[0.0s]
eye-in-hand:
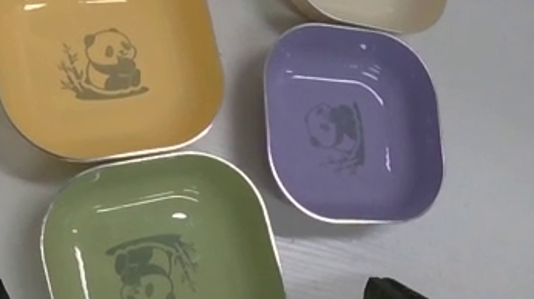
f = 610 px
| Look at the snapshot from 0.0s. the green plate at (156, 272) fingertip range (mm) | 241 |
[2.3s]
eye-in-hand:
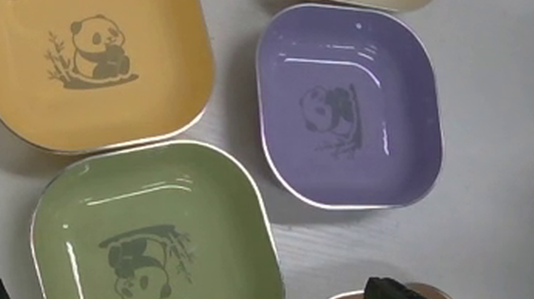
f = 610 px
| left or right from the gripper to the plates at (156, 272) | left |
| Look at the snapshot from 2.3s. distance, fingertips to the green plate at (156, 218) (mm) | 239 |
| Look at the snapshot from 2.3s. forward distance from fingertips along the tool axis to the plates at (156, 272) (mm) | 136 |
